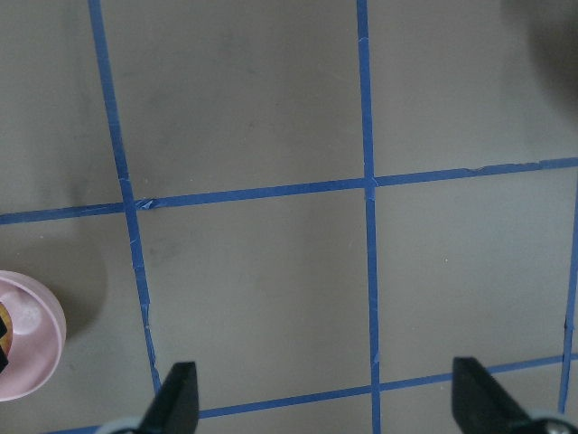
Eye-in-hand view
Report the depth value at point (373, 73).
a. 39.9 centimetres b. 84.5 centimetres c. 18.9 centimetres
a.
How far back from the lens is point (389, 339)?
a. 17.0 centimetres b. 28.2 centimetres c. 46.6 centimetres
c.
I want to know how far point (343, 333) is from the camera.
a. 45.7 centimetres b. 83.2 centimetres
a.
What is the depth value of point (258, 211)?
a. 19.0 centimetres b. 41.5 centimetres
b.
please estimate depth for point (392, 141)
a. 90.5 centimetres b. 41.7 centimetres
b.
How distant is point (392, 141) from point (258, 211)?
a. 15.0 centimetres b. 23.7 centimetres
a.
For this image, determine the depth of point (159, 260).
a. 41.4 centimetres b. 70.4 centimetres
a.
